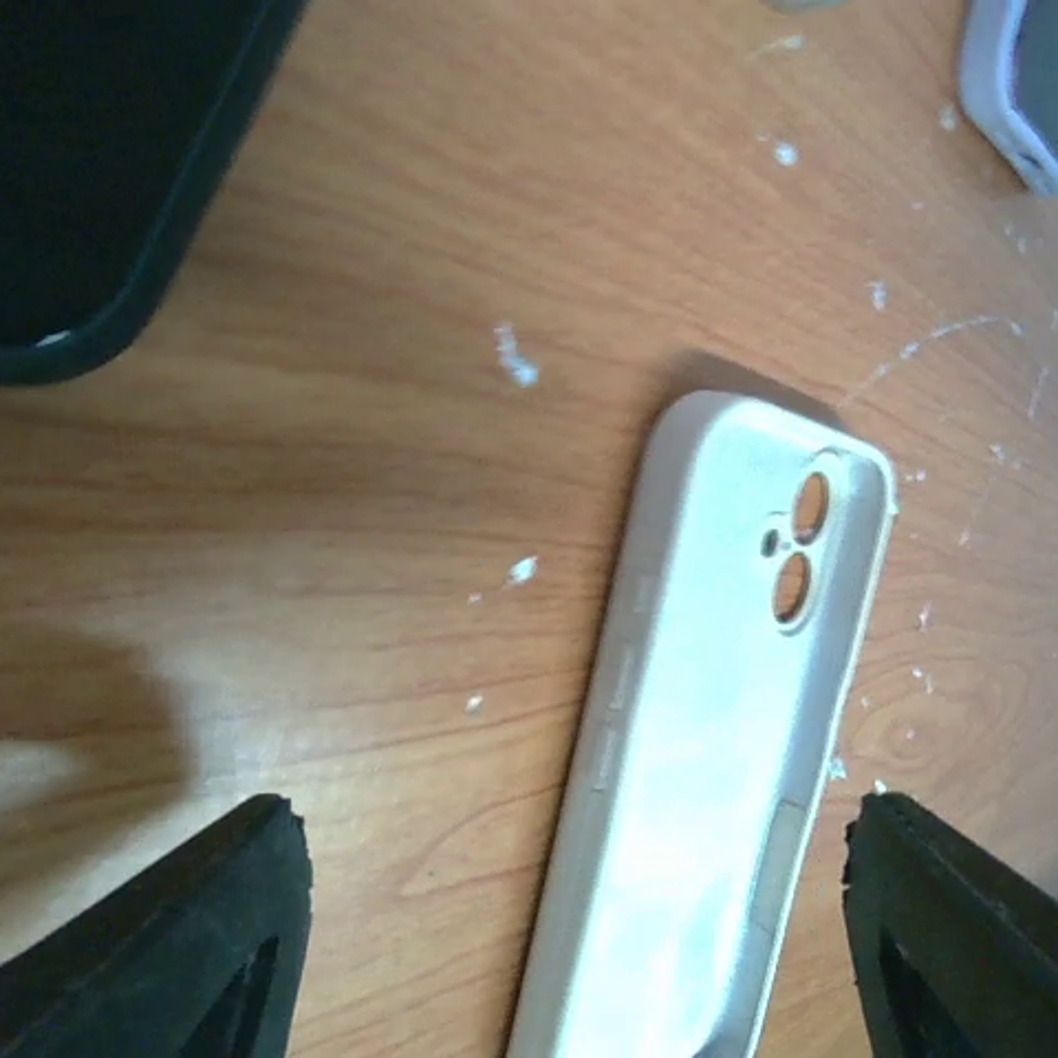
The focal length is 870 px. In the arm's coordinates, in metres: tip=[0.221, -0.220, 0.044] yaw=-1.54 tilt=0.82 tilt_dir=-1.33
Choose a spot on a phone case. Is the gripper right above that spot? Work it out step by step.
Phone case: pixel (717, 688)
Going straight down, the gripper lands at: (386, 734)
Gap right in the image: about 0.074 m
Gap up in the image: about -0.017 m (measured in the arm's xy plane; from this camera angle, the point appears above the landing spot)
Image right, in the arm's axes = (cos(yaw), sin(yaw)) = (cos(-1.54), sin(-1.54)) = (0.031, -1.000)
Image up, in the arm's axes = (-sin(yaw), cos(yaw)) = (1.000, 0.031)
Move = gap right * image right + gap up * image up = 0.074 * (0.031, -1.000) + (-0.017) * (1.000, 0.031) = (-0.015, -0.075) m
Goal = tip + move = (0.221, -0.220) + (-0.015, -0.075) = (0.206, -0.295) m
Distance to move = sqrt((-0.015)^2 + (-0.075)^2) = 0.076 m
Lined up (within 0.02 m)? 0.076 >= 0.02, so no
